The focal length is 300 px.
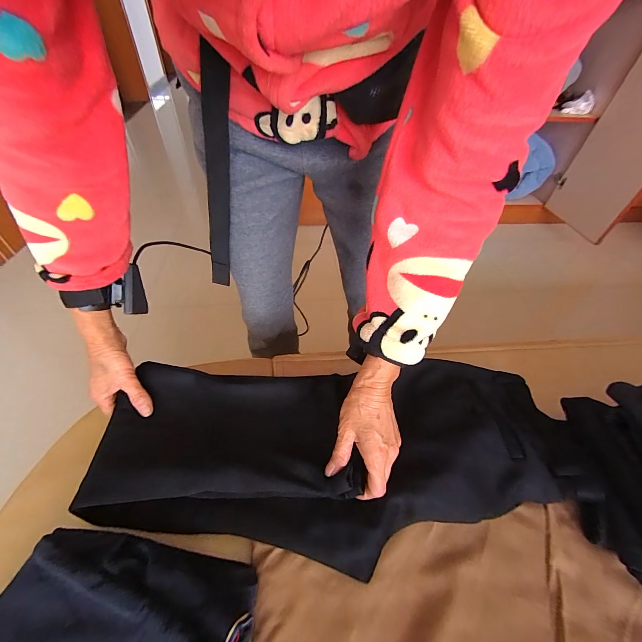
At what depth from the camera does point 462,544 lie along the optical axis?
345 mm

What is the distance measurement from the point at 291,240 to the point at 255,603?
524 millimetres

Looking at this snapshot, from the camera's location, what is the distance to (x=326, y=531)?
309 mm

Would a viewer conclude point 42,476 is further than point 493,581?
Yes

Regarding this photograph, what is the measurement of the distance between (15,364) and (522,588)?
1.835 metres

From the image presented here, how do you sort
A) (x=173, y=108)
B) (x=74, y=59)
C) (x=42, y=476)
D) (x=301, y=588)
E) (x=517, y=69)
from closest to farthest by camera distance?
1. (x=517, y=69)
2. (x=74, y=59)
3. (x=301, y=588)
4. (x=42, y=476)
5. (x=173, y=108)

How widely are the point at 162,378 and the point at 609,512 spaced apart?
59.3cm

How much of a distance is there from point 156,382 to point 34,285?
1.528 metres

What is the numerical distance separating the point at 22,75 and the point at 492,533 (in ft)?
2.045

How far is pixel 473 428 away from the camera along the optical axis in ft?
1.246

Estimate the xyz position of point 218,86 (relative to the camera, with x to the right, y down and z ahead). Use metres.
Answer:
(-0.120, -0.274, 0.347)

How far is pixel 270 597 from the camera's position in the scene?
0.296 metres

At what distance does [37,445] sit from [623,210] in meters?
2.816

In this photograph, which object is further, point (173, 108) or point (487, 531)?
point (173, 108)

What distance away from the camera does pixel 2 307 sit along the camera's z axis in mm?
1358

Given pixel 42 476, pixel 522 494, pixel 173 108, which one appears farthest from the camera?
pixel 173 108

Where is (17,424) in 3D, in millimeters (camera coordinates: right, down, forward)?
(-1221, 415, 1192)

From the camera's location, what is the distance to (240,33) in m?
0.200

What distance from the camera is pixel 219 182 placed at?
1.380 ft

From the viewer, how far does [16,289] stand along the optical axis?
4.580 feet

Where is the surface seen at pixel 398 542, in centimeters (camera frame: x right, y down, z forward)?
(9.1, 25.8, 34.6)

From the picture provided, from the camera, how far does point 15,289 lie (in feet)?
4.585

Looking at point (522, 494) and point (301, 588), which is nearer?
point (301, 588)
